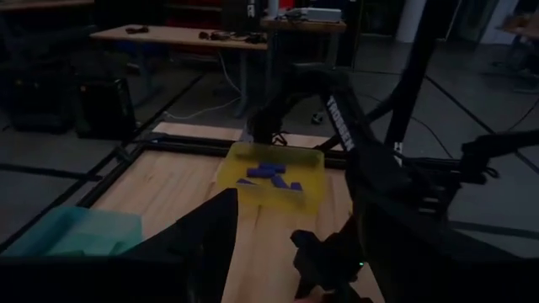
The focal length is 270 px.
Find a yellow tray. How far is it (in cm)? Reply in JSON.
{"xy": [301, 160], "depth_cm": 77.4}
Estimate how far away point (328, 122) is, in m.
2.90
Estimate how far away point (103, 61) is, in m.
3.40
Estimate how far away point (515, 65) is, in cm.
448.9
